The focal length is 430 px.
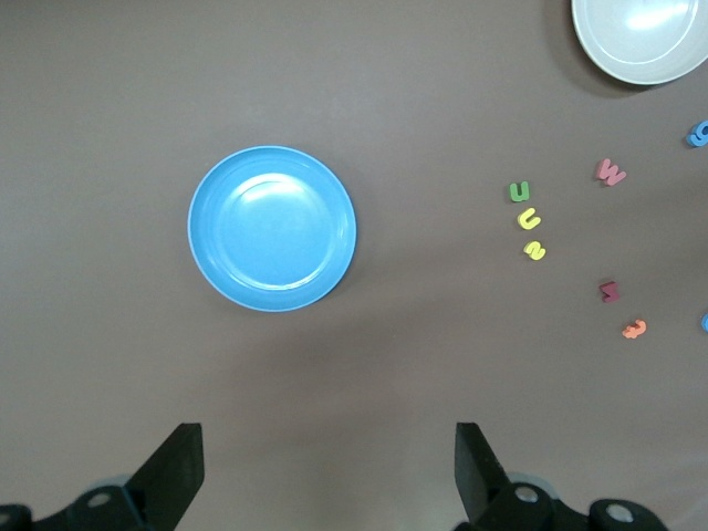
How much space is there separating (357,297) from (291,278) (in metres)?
0.088

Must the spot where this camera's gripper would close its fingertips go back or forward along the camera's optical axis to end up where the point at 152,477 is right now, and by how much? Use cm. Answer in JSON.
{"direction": "back", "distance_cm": 5.0}

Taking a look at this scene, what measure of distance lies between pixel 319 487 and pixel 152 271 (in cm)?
37.0

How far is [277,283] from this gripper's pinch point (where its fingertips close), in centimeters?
38.3

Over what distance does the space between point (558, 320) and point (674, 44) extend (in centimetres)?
36.3

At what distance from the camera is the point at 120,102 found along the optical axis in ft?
1.614

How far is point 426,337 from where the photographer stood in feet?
1.864

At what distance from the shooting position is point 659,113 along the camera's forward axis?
535 mm

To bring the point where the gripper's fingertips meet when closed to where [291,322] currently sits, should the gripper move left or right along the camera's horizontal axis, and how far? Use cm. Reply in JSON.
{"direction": "left", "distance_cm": 7.5}

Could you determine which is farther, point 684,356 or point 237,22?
point 684,356

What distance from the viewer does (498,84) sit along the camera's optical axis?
51.6 cm

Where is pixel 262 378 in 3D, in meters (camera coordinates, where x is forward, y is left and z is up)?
(0.564, 0.125, -0.143)

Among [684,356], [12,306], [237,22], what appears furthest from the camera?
[684,356]

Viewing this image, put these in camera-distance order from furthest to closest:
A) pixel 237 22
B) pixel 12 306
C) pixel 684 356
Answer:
pixel 684 356 > pixel 12 306 > pixel 237 22

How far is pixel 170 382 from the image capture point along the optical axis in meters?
0.557

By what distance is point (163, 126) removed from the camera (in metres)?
0.500

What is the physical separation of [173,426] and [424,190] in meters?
0.451

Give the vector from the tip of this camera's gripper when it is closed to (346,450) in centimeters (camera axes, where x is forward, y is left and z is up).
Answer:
(42.6, 0.4, -18.7)

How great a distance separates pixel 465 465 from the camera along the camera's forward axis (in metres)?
0.136

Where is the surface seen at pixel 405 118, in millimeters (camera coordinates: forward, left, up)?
(516, -58, 183)

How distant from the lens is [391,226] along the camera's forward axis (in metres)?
0.539

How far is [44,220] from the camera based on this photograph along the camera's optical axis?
1.673ft

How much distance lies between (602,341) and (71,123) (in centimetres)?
72.7

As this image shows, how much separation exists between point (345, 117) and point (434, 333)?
29.5cm

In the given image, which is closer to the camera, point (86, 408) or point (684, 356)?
point (86, 408)

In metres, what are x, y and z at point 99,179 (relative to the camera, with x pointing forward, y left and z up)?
(0.506, 0.307, 0.108)

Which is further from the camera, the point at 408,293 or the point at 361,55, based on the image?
the point at 408,293
